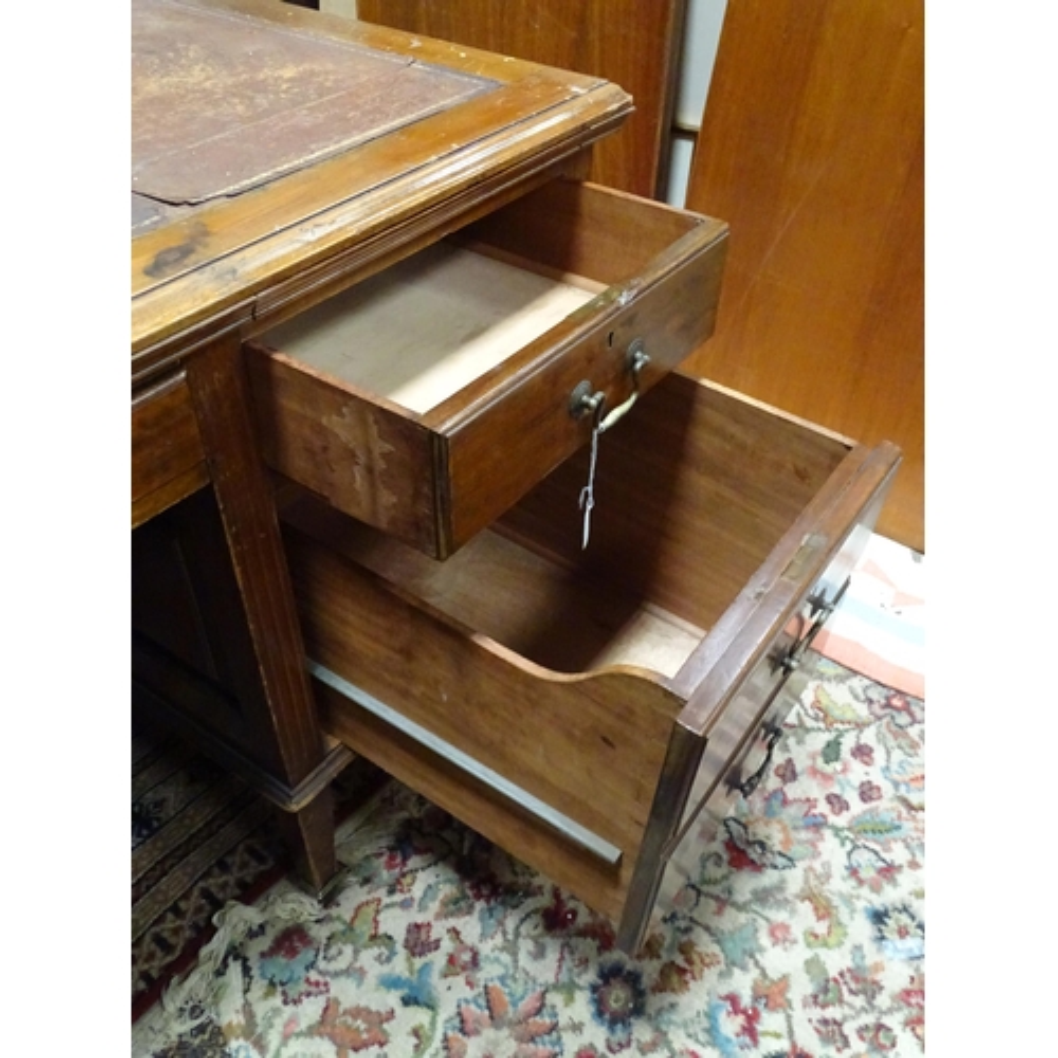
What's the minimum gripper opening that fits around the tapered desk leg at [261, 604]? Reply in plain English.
About 0.04 m.
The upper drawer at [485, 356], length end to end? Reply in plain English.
It's 0.46 m long.
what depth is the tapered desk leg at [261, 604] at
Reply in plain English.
Close to 1.25 m.
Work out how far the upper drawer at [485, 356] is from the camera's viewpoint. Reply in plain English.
I'd estimate 1.32 m.
